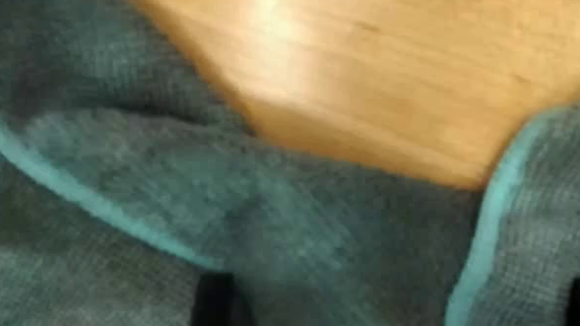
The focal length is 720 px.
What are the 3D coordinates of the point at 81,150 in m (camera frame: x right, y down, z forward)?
(-0.046, -0.003, 0.160)

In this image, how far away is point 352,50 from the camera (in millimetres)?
162

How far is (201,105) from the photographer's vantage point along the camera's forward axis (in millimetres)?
164

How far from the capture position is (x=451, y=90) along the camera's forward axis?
0.525 ft

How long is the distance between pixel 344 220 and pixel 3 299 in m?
0.085

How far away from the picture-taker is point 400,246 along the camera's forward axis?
0.508 feet

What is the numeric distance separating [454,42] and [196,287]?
0.254ft

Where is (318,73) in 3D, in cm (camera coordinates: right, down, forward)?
(0.6, -2.0, 16.5)

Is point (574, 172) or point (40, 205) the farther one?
point (40, 205)

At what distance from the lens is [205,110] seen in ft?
0.539

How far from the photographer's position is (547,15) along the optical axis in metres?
0.153

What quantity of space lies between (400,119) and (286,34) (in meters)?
0.032

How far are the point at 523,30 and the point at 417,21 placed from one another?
0.072 ft

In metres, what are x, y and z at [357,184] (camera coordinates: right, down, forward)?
(0.015, 0.005, 0.157)

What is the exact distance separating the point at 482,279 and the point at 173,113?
76mm

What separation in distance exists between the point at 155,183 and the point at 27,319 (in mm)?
47

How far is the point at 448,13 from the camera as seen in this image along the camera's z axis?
15.6 centimetres

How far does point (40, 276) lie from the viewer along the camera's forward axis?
0.169m

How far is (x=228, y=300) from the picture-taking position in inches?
5.61
